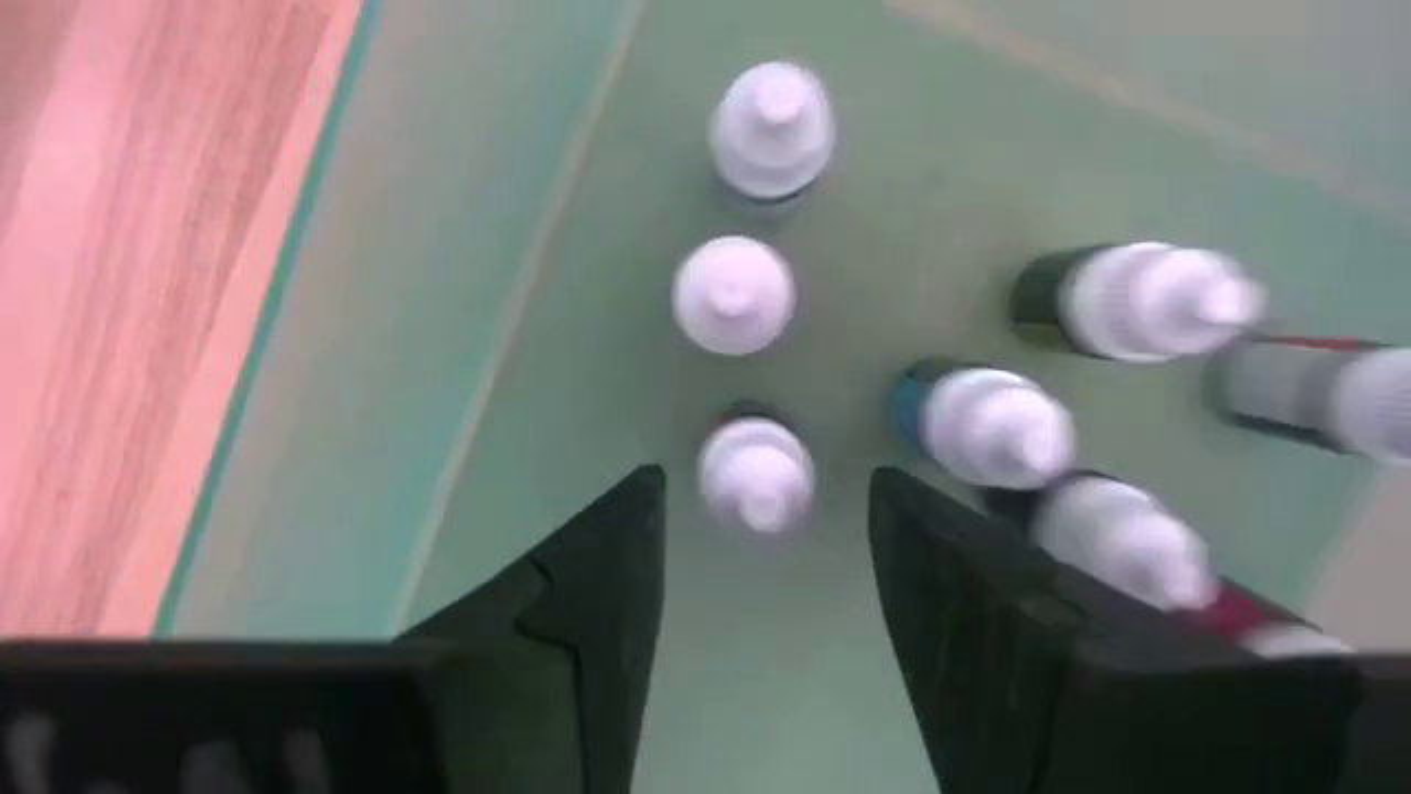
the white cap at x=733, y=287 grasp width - 0.7 inches
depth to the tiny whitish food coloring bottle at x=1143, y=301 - 4.0 inches
